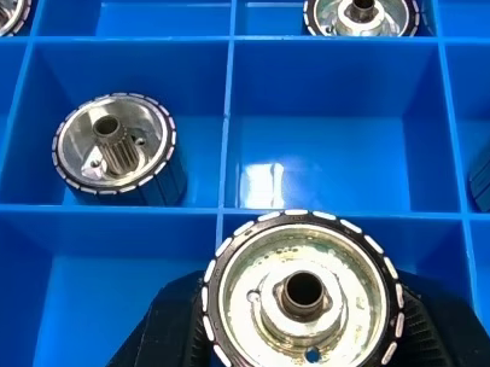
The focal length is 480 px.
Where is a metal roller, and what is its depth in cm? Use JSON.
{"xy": [302, 295], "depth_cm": 8.6}
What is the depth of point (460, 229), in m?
0.110
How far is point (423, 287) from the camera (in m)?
0.084
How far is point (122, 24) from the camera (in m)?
0.174
